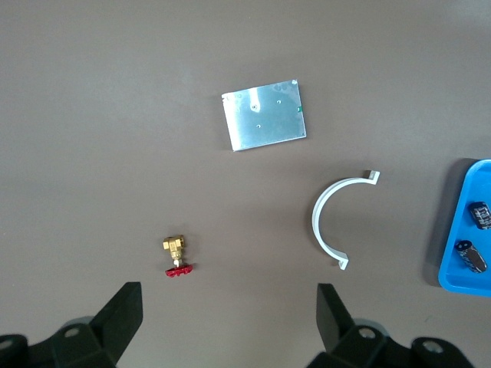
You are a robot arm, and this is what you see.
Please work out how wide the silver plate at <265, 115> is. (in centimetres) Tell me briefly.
The width of the silver plate at <265, 115> is 13.0 cm.
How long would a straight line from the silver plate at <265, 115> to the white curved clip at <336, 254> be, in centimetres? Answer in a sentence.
The distance of the silver plate at <265, 115> from the white curved clip at <336, 254> is about 29.4 cm.
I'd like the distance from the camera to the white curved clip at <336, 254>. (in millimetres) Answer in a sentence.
The white curved clip at <336, 254> has a depth from the camera of 567 mm.
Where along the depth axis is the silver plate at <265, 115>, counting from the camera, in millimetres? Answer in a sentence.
From the lens, the silver plate at <265, 115> is about 509 mm away.
